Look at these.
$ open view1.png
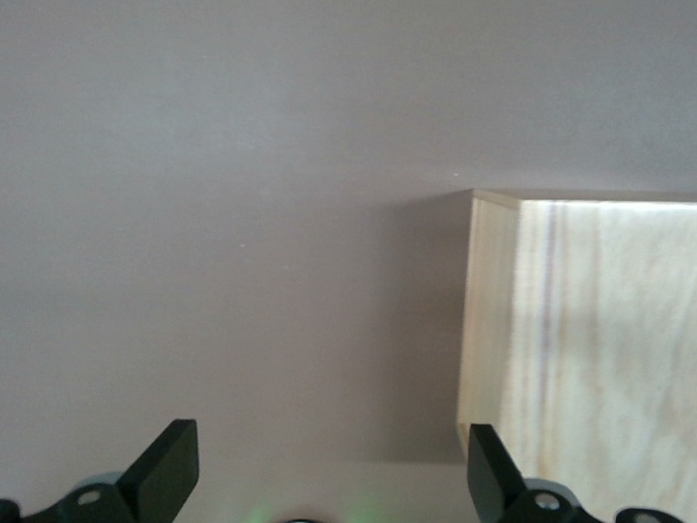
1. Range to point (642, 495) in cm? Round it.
44 cm.
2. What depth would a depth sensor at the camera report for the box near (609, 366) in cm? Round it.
42 cm.
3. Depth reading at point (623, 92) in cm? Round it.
57 cm.
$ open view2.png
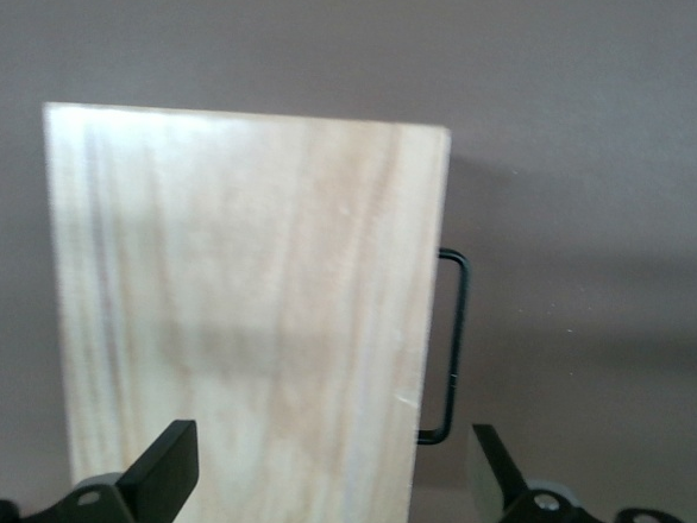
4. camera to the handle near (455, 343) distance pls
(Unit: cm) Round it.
52 cm.
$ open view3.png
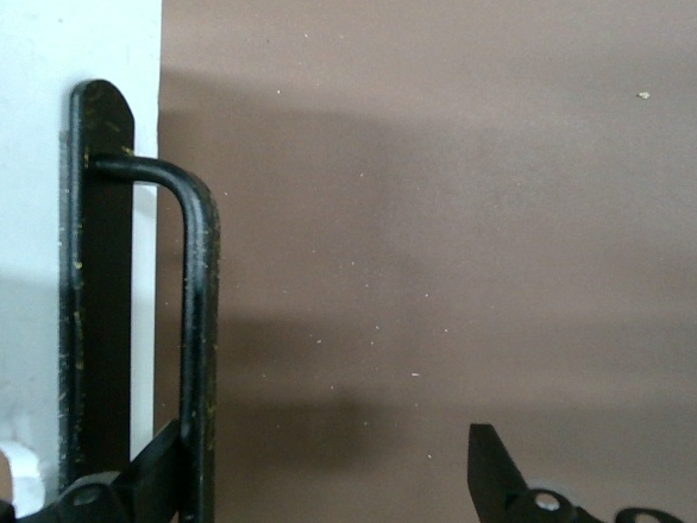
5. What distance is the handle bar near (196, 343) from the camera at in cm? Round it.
13 cm.
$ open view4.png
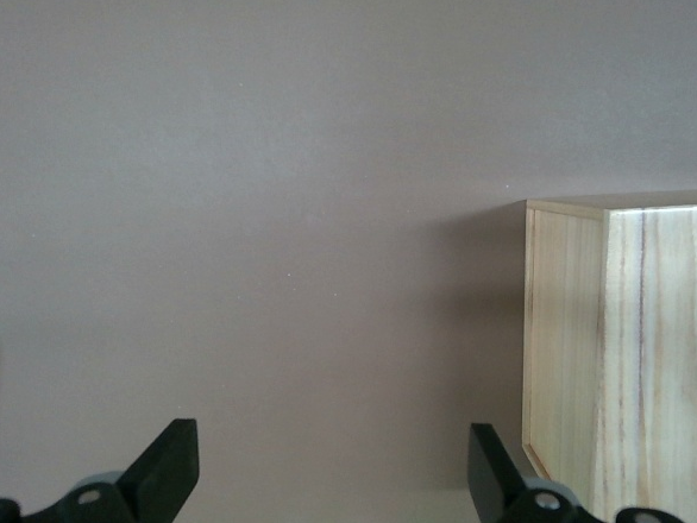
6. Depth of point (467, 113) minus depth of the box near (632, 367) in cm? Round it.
17 cm.
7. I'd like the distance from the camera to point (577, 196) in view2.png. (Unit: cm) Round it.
49 cm.
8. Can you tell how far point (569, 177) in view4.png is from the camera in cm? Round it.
57 cm.
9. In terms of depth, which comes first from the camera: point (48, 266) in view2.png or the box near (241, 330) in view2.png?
The box near (241, 330) in view2.png.
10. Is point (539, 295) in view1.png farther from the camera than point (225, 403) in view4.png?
No.
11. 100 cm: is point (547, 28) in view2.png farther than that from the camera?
No.
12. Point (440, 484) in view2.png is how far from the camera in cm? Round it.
56 cm.
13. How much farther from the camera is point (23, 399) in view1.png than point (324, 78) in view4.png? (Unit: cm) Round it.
13 cm.
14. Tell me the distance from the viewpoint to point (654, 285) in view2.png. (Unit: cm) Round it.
50 cm.
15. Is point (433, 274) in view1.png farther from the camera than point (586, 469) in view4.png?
Yes.
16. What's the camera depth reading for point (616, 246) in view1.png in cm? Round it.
40 cm.
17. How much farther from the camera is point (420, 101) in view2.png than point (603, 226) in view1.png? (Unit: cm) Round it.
9 cm.
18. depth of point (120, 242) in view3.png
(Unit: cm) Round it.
15 cm.
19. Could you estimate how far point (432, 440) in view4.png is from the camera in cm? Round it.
64 cm.
